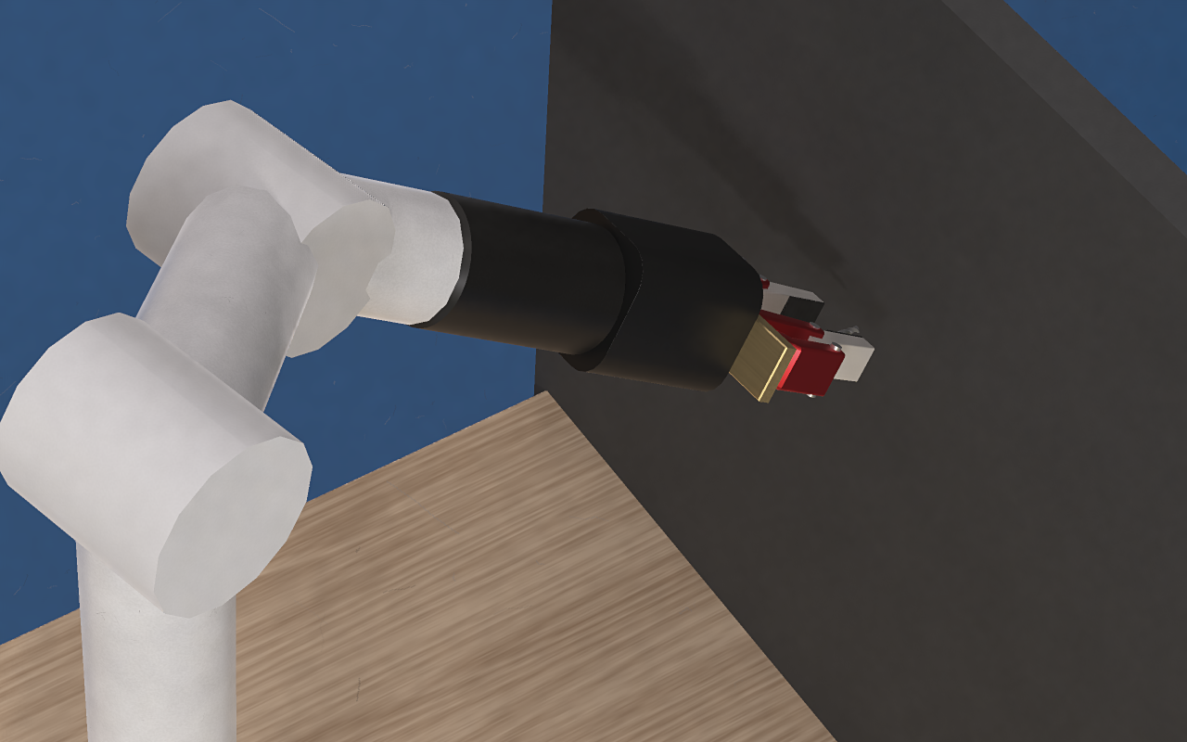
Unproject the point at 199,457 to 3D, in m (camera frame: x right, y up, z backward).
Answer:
(-0.110, -0.024, -0.878)

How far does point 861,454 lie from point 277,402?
1545 millimetres

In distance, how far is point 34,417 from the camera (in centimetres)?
89.7

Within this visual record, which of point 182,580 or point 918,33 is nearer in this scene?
point 182,580

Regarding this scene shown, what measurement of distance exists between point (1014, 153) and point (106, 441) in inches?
16.30

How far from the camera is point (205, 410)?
89.0 cm

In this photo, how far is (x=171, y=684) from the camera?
95.4 centimetres

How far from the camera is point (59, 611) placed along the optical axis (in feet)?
8.835

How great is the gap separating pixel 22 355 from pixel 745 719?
150.1cm

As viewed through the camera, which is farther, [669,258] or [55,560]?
[55,560]

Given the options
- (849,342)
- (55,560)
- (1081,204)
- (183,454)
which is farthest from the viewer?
(55,560)

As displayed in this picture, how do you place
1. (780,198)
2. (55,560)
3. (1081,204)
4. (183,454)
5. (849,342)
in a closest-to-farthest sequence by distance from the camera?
(183,454), (1081,204), (849,342), (780,198), (55,560)

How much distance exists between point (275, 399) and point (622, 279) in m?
1.731

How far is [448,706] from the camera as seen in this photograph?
4.954 feet

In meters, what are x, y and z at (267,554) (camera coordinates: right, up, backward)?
(-0.096, -0.054, -0.925)

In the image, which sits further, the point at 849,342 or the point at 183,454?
the point at 849,342

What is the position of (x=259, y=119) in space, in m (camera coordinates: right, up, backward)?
(-0.114, 0.086, -1.079)

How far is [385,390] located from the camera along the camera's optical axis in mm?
2871

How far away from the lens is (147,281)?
294.5 cm

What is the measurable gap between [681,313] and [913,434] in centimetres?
18.3

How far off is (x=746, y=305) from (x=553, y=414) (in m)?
0.453

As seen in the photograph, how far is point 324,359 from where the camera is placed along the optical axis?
2892 millimetres

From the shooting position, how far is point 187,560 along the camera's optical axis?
890 millimetres
